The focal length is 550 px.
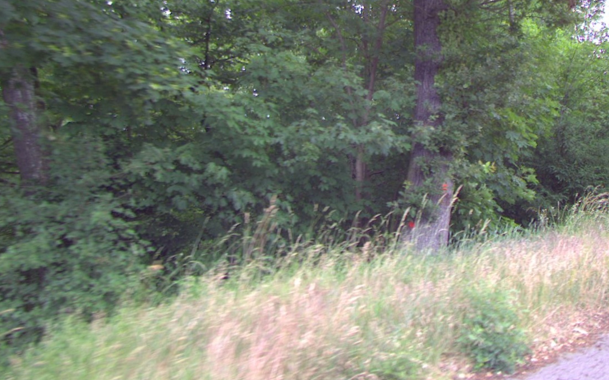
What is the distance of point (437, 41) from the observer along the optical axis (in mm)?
8721

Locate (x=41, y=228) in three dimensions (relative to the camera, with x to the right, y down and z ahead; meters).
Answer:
(-2.71, 0.37, 5.98)

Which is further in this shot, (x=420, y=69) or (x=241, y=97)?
(x=420, y=69)

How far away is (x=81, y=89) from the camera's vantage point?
5838 millimetres

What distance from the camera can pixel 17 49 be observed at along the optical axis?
15.9 feet

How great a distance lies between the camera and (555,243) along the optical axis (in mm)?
6911

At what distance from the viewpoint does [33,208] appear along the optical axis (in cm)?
595

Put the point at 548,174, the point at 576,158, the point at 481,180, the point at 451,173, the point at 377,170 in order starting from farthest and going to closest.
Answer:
the point at 548,174 > the point at 576,158 > the point at 377,170 > the point at 481,180 > the point at 451,173

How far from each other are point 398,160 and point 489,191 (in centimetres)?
167

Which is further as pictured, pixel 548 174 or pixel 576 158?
pixel 548 174

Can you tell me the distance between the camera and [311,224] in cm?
950

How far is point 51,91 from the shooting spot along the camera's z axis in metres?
6.18

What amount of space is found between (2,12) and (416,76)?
6.23 metres

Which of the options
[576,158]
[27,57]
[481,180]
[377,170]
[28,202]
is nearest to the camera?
[27,57]

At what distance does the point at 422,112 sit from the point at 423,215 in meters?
1.62

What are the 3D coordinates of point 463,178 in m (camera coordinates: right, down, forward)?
(3.11, -0.22, 10.67)

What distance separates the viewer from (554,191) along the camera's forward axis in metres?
12.2

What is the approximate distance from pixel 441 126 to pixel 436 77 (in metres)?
0.88

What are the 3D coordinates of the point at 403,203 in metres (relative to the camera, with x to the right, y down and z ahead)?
(1.61, 0.20, 8.83)

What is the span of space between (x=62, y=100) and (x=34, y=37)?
66.7 inches

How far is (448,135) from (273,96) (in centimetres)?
281

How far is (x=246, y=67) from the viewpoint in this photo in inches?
371

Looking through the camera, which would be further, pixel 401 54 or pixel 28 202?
pixel 401 54
